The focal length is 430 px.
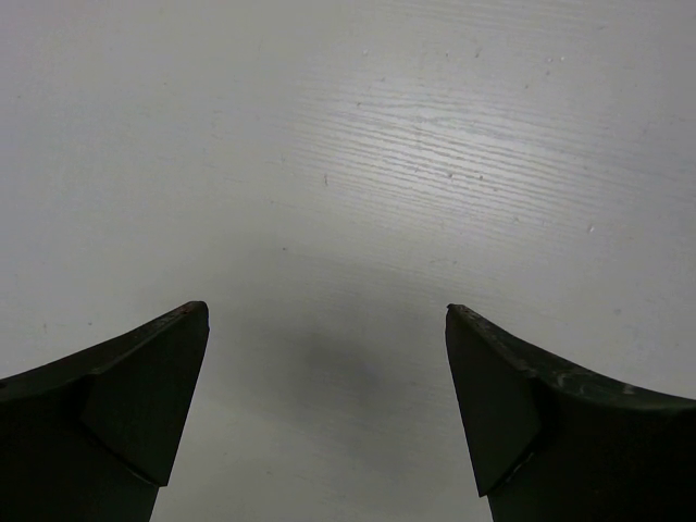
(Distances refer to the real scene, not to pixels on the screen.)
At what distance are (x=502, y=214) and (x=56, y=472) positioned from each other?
0.252 metres

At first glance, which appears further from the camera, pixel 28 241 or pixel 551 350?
pixel 28 241

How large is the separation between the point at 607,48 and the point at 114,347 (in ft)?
0.965

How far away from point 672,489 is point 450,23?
0.269m

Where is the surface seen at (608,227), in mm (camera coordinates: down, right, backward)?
(-23, 163, -257)

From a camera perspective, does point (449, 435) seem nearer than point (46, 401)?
No

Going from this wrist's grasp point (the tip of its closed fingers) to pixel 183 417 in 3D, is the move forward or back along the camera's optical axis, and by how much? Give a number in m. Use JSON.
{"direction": "back", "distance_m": 0.020}

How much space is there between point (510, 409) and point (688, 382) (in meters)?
0.248

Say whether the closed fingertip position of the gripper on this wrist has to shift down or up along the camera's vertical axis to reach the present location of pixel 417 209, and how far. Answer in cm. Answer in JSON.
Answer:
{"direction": "up", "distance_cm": 5.2}

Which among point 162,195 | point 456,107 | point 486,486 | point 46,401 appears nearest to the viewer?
point 46,401

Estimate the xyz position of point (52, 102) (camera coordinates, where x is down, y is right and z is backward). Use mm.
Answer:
(-114, -201, -296)

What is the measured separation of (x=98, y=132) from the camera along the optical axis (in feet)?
0.964

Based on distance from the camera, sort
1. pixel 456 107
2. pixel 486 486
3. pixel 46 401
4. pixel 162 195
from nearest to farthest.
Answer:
pixel 46 401 → pixel 486 486 → pixel 456 107 → pixel 162 195

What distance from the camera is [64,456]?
2.95 inches

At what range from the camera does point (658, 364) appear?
261 millimetres

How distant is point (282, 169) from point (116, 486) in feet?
0.716

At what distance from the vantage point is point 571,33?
24.8 centimetres

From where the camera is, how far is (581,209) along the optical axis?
0.845ft

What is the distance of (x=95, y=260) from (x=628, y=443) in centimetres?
33.0

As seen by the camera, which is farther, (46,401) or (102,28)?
(102,28)

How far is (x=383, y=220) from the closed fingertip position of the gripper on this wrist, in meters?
0.137

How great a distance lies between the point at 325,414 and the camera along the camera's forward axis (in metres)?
0.294

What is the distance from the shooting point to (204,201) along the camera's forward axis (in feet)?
0.948

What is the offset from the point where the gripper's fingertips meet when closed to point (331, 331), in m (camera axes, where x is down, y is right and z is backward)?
(0.027, 0.000, -0.137)

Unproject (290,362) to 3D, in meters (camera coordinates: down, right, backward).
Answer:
(0.067, -0.034, -0.293)

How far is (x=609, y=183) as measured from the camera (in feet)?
0.833

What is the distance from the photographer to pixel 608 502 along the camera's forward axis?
6.3cm
